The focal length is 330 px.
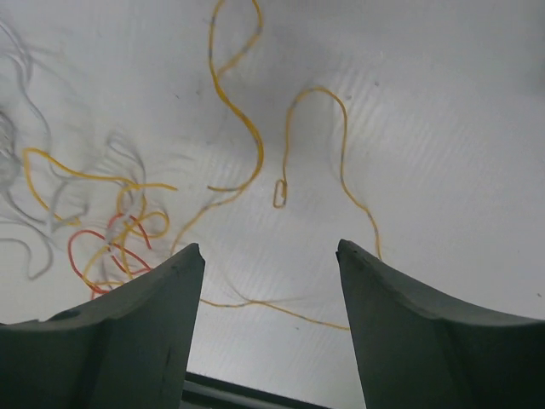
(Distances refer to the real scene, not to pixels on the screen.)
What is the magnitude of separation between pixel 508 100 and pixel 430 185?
0.206ft

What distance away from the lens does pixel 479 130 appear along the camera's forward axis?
196mm

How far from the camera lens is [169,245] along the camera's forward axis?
0.233m

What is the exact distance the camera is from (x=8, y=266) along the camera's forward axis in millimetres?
243

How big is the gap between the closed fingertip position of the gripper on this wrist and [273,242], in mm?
82

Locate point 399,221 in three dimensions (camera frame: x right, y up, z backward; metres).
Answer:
(0.085, -0.008, -0.223)

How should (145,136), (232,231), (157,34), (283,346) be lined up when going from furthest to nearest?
(283,346), (232,231), (145,136), (157,34)

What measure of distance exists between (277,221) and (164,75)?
11.1 cm

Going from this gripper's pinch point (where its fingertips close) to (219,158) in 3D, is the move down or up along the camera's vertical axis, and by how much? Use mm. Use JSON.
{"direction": "up", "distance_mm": 49}

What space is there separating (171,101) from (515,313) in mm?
293

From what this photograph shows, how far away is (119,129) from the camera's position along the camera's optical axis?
0.198 meters

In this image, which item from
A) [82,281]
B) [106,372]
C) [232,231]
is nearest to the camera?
[106,372]

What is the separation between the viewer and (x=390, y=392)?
0.087m

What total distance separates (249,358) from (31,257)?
0.186 m

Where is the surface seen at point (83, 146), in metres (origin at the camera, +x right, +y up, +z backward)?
(-0.117, 0.038, -0.203)

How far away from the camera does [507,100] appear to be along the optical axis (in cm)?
18.9

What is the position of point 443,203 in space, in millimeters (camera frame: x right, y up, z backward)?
(111, 4, -217)

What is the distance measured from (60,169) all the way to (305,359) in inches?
9.23

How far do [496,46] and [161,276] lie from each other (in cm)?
20.2

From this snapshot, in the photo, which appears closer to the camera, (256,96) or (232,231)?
(256,96)

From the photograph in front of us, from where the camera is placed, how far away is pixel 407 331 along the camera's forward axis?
0.075 m

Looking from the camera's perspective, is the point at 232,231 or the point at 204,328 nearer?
the point at 232,231

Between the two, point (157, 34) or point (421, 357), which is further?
point (157, 34)

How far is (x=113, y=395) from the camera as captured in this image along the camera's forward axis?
70 millimetres

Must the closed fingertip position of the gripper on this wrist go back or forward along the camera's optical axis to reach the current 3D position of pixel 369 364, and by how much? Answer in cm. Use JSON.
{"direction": "back", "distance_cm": 4.3}

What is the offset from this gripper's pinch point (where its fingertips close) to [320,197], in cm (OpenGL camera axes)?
(3.2, 2.5, -6.7)

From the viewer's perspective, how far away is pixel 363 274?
111 mm
